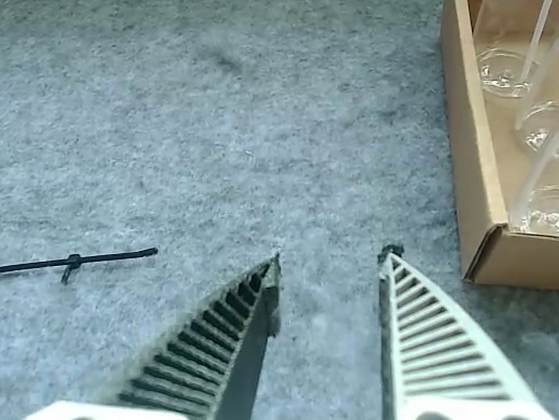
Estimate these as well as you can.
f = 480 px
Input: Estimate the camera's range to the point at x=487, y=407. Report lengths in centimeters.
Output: 7.7
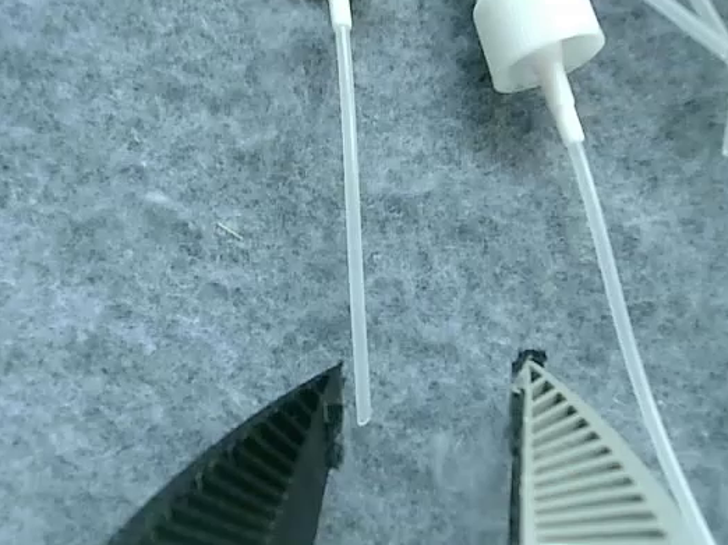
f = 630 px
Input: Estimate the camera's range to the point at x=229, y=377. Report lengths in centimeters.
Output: 13.4
